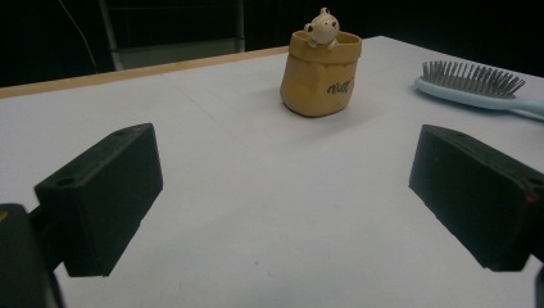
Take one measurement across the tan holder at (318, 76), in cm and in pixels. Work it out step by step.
Physical span ~ 7.4 cm
Edges: (311, 117), (325, 45)
Span in the image = sqrt((325 - 311)**2 + (117 - 45)**2) = 73 px
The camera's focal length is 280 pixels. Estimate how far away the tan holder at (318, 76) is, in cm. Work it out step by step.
Depth = focal length * physical span / span in the image = 280 * 7.4 / 73 = 28.4 cm
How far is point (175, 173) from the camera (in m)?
0.22
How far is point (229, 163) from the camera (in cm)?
23.3
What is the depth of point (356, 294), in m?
0.15
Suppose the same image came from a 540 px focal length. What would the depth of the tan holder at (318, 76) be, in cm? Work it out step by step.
Depth = focal length * physical span / span in the image = 540 * 7.4 / 73 = 54.7 cm
